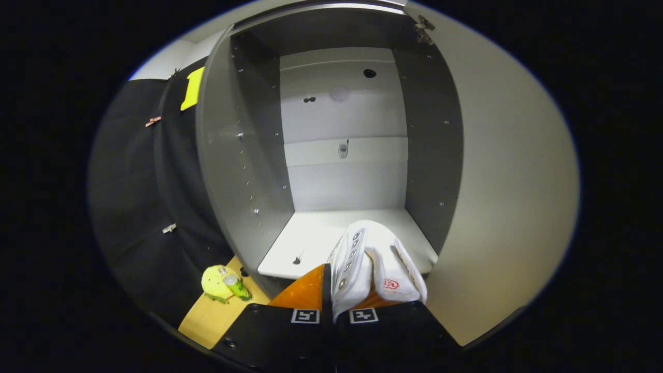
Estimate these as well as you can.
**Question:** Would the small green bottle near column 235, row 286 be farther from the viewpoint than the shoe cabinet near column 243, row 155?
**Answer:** yes

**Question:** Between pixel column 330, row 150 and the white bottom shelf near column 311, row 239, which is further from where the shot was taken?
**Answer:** That would be pixel column 330, row 150.

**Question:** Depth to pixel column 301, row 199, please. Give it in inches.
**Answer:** I'd say 20.6 inches.

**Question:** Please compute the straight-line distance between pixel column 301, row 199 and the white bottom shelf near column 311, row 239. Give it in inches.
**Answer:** They're about 7.5 inches apart.

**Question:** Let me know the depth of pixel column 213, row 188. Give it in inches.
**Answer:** It's 7.5 inches away.

